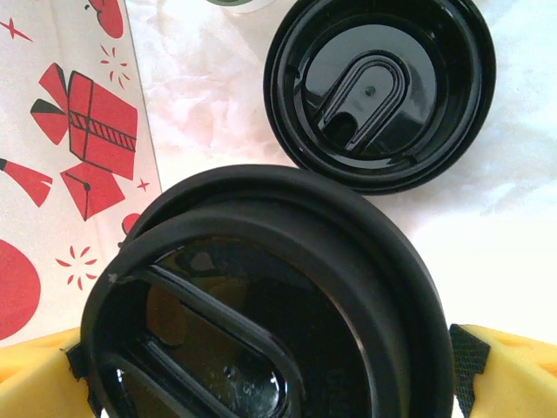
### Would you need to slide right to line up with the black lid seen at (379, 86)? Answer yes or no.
yes

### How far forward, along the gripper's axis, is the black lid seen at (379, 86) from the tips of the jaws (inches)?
4 in

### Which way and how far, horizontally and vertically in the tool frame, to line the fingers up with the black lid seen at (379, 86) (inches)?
2 in to the right, 2 in up

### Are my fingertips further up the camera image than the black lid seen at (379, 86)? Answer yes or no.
no

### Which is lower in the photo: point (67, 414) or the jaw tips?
point (67, 414)

